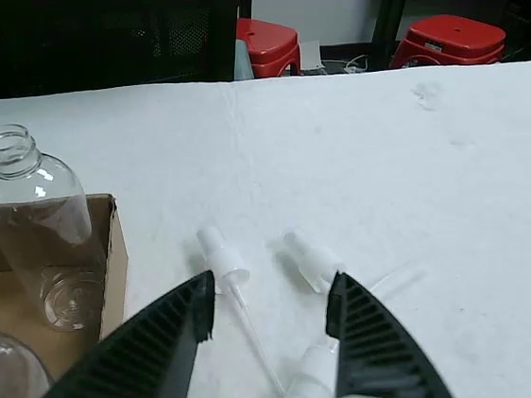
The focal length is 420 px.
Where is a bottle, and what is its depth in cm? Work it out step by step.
Pixel: (32, 199)
Endpoints: (1, 248), (86, 206)
Apparent size = √((86 - 1)² + (248 - 206)²) = 95 px
Actual size ≈ 4.3 cm
Distance = focal length · actual size / apparent size = 420 · 4.3 / 95 = 19.0 cm
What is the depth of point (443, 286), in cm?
26.7
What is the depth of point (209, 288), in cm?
13.3
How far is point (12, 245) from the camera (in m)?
0.20
